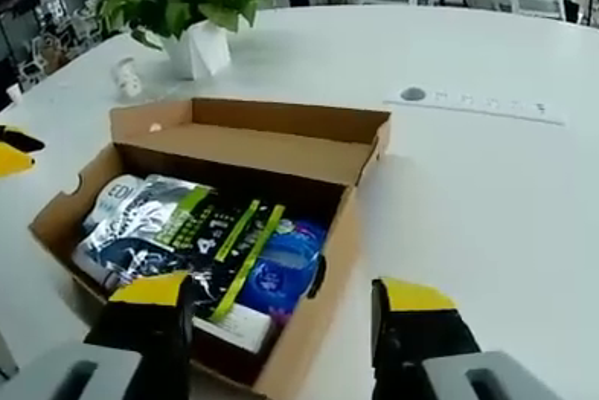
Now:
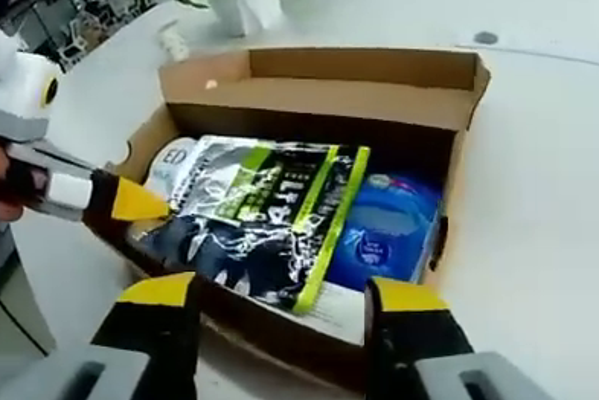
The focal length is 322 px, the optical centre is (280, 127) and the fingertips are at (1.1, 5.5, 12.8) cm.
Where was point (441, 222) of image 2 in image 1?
[320, 261]
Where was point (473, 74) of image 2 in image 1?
[375, 133]
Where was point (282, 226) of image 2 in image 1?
[207, 255]
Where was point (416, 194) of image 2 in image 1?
[312, 237]
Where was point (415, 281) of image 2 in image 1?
[296, 307]
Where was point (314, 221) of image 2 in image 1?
[233, 254]
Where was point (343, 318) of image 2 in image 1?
[244, 330]
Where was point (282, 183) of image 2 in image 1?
[211, 221]
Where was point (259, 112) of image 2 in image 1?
[193, 159]
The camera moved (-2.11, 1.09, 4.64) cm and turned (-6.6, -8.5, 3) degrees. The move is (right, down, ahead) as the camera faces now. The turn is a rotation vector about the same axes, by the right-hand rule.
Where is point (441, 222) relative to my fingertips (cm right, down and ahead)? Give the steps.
Same point in image 1: (320, 261)
Lens distortion: too large to triangulate
Depth ≈ 13.7 cm
Right of the camera ≈ 7.8 cm
Down from the camera ≈ 4.6 cm
Offset = (right, down, depth) − fingertips = (7.8, 4.6, 13.7) − (1.1, 5.5, 12.8) = (6.7, -0.9, 0.9) cm
Between the fingers? no
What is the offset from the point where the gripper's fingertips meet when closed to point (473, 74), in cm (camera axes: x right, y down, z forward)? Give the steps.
Same point in image 1: (375, 133)
Lens distortion: too large to triangulate
Depth ≈ 28.0 cm
Right of the camera ≈ 19.5 cm
Down from the camera ≈ -5.4 cm
Offset = (right, down, depth) − fingertips = (19.5, -5.4, 28.0) − (1.1, 5.5, 12.8) = (18.4, -10.9, 15.2) cm
Between the fingers? no
